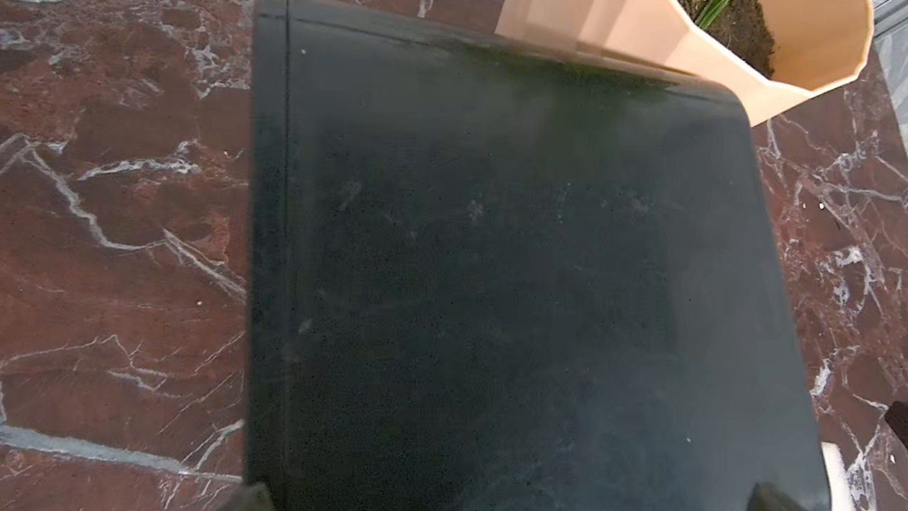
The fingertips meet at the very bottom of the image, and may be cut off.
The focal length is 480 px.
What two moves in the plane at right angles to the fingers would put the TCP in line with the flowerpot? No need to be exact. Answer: Right by 42 mm, up by 80 mm.
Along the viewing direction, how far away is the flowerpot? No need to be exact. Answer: 233 mm.
